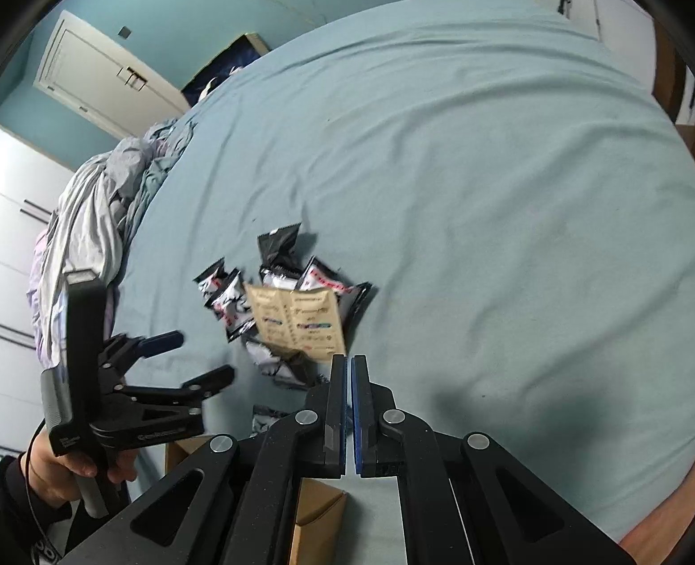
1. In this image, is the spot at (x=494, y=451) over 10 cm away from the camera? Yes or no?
no
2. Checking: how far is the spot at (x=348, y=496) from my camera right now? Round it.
approximately 16 cm
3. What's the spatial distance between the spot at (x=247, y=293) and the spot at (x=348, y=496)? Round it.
approximately 18 cm
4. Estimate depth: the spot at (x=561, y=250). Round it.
approximately 15 cm
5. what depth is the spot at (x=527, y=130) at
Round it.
approximately 19 cm
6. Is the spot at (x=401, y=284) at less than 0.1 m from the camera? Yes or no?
no
